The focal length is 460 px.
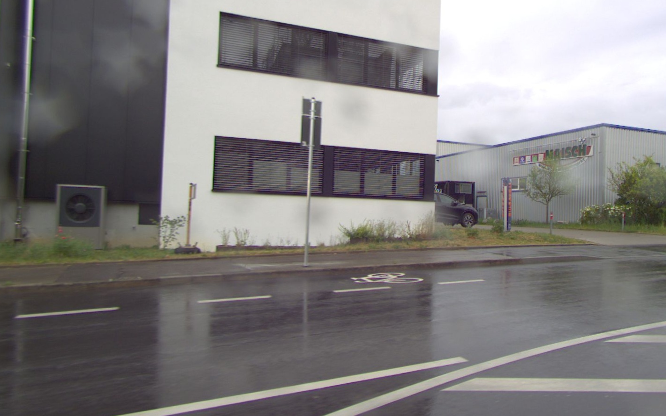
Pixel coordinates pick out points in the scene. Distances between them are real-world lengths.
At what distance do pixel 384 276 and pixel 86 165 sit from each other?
394 inches

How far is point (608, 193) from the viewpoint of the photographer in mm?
26828

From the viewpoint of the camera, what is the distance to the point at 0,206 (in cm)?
1338

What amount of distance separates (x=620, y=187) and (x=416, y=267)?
2049 cm

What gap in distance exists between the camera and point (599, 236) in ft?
54.9

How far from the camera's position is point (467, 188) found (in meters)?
36.1

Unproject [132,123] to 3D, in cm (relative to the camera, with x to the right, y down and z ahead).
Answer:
(-593, -242, 1408)

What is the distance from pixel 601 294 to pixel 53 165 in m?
28.1

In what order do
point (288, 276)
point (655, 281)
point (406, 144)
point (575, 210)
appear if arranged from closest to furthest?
point (288, 276), point (406, 144), point (655, 281), point (575, 210)

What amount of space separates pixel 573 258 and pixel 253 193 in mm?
9362

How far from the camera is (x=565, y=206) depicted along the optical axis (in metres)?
29.0

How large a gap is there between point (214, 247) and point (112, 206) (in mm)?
4042

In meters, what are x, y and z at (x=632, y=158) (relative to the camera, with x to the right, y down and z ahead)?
(18.60, -2.97, 27.35)

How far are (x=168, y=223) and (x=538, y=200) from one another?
88.5 ft

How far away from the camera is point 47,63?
13446 millimetres

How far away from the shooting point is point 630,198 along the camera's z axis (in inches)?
902

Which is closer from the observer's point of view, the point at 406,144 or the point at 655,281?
the point at 406,144

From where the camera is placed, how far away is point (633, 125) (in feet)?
89.9

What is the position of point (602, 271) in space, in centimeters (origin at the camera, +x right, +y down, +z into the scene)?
(1625, 367, 2680)

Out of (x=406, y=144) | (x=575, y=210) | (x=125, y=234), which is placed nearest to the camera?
(x=125, y=234)

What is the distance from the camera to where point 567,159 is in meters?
28.9

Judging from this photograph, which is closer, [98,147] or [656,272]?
[98,147]

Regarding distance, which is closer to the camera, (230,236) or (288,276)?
(288,276)
